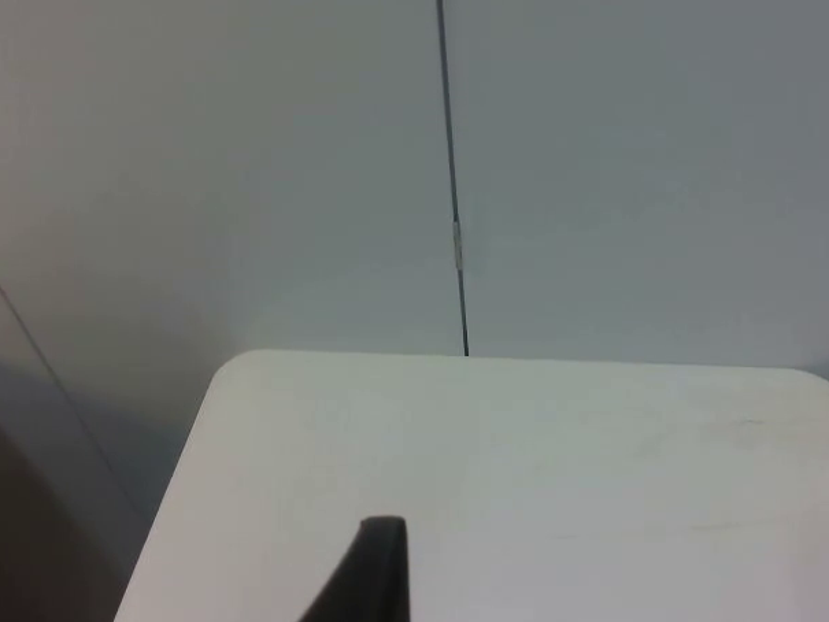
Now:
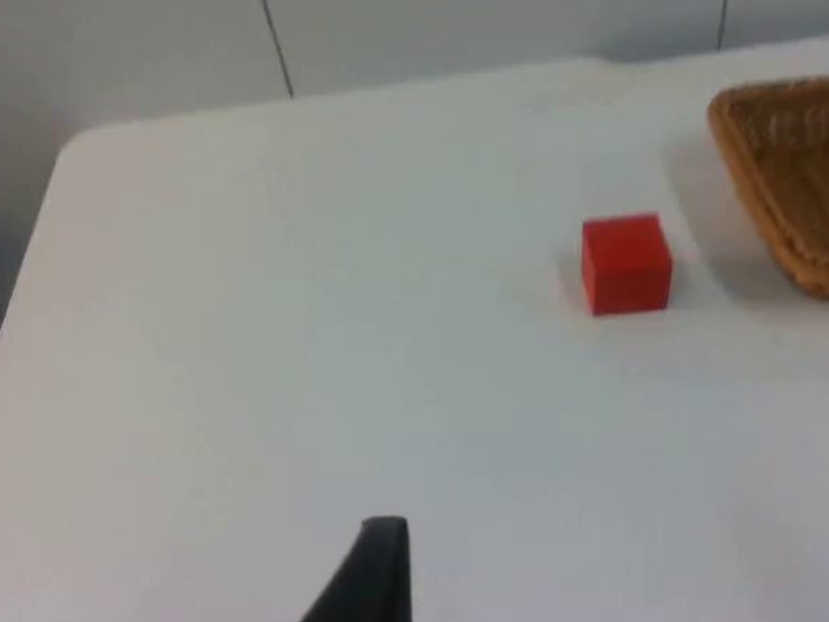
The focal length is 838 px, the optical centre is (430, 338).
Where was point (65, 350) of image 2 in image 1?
out of view
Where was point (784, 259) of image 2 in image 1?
out of view
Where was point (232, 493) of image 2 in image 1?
out of view
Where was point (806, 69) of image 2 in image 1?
out of view
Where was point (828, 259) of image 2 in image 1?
out of view
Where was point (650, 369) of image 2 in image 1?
out of view
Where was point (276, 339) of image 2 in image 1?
out of view
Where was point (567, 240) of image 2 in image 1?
out of view
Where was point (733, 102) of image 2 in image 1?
out of view
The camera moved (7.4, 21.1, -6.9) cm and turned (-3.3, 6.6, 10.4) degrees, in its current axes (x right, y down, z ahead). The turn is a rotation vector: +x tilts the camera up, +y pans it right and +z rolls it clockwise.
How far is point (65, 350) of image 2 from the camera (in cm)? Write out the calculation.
Same point in image 1: out of view, so can't triangulate
Depth ≈ 60.0 cm
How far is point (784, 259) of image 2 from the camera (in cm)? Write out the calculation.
Same point in image 1: out of view, so can't triangulate
Depth ≈ 52.7 cm
